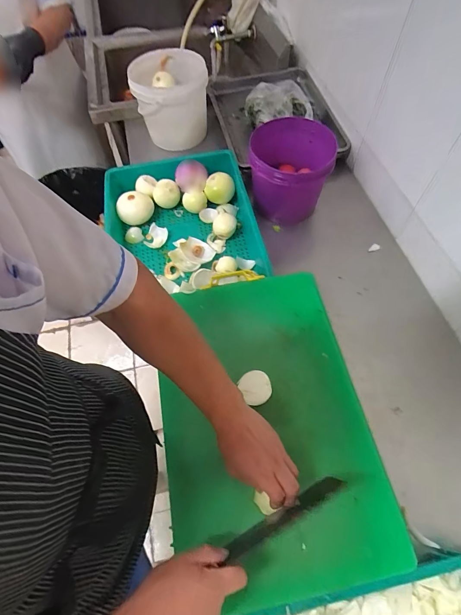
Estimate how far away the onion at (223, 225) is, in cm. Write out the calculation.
Edges: (225, 211), (225, 239)
Actual span ≈ 7.7 cm
Apparent span = 239 - 211 = 28 px
Focal length ≈ 330 px
Distance = focal length × actual span / apparent span = 330 × 7.7 / 28 = 90.8 cm
